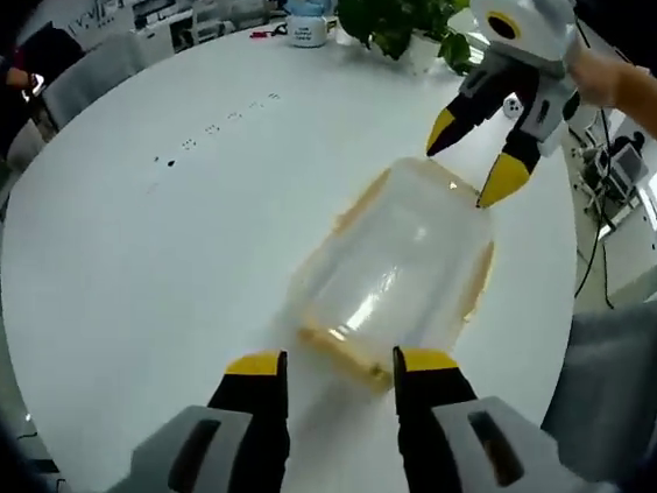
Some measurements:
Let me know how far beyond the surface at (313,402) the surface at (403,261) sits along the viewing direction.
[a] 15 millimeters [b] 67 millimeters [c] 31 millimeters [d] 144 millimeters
b

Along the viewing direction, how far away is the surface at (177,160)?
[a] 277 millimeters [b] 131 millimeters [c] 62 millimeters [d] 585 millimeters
a

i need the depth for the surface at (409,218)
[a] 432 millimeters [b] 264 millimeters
b

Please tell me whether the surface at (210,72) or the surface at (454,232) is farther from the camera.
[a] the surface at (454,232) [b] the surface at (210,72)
b

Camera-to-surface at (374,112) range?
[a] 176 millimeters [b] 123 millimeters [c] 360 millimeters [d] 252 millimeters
c

